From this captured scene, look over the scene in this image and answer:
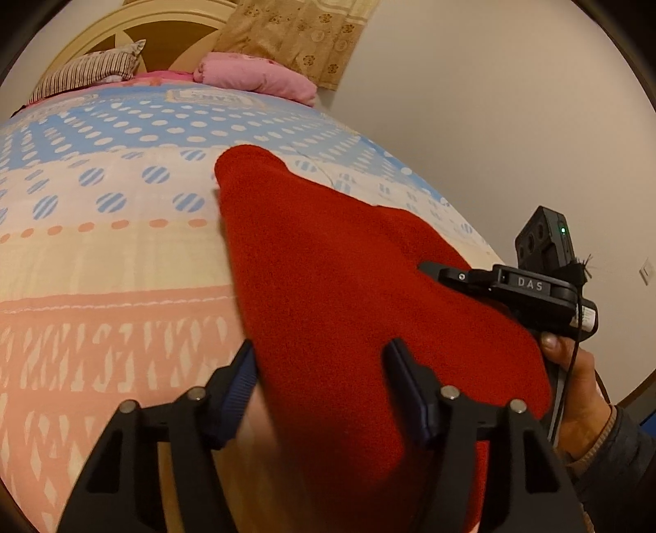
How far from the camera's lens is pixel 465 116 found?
1037 mm

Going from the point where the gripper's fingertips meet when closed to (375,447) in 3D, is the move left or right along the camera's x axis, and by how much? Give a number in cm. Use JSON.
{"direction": "right", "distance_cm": 2.0}

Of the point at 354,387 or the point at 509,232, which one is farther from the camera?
the point at 509,232

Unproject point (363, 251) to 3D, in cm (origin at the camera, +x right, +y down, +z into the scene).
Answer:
(2.7, -1.8, 15.4)

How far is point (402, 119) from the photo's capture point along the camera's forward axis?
1.368 meters

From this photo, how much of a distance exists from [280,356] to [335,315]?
30 millimetres

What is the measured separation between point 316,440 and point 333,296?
2.55 inches

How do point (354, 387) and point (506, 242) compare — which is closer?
point (354, 387)

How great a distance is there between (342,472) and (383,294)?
86mm

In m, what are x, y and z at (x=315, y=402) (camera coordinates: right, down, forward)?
(-0.002, 0.048, 0.091)

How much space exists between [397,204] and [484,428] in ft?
1.130

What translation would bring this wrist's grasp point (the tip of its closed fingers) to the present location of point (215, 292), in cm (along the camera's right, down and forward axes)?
(-6.5, -2.8, 1.6)

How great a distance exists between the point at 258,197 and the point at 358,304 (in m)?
0.101

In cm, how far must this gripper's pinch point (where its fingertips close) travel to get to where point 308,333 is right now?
2.8

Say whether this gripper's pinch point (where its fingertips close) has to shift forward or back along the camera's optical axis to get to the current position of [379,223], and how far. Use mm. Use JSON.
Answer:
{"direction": "forward", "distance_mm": 66}

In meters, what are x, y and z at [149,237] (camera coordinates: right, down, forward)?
(-0.124, -0.032, 0.150)

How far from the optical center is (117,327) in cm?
10.1

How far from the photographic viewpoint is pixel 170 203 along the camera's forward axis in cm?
18.1

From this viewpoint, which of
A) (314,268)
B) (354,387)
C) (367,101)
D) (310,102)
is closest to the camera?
(354,387)

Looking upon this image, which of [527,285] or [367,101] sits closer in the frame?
[527,285]

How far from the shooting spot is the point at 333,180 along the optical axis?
312mm

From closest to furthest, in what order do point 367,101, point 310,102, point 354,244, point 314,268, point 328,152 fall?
1. point 314,268
2. point 354,244
3. point 328,152
4. point 310,102
5. point 367,101

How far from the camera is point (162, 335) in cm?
11.3

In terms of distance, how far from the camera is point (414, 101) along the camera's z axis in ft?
4.101

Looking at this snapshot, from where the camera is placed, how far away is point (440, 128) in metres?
1.194

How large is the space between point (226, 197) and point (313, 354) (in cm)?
13.7

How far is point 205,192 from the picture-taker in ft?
0.685
